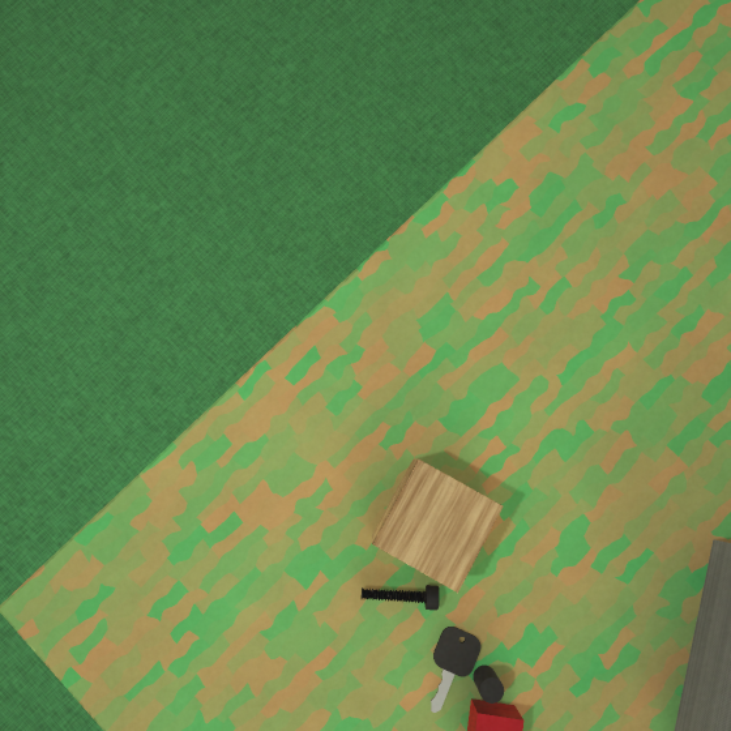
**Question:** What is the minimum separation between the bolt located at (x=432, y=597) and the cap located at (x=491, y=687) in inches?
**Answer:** around 1.8 inches

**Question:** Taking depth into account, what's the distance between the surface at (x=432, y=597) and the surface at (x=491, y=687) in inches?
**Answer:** around 2.4 inches

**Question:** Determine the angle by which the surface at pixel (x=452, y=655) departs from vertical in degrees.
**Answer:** around 90°

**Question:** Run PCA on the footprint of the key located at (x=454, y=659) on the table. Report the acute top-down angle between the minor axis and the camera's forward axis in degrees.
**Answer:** around 66°

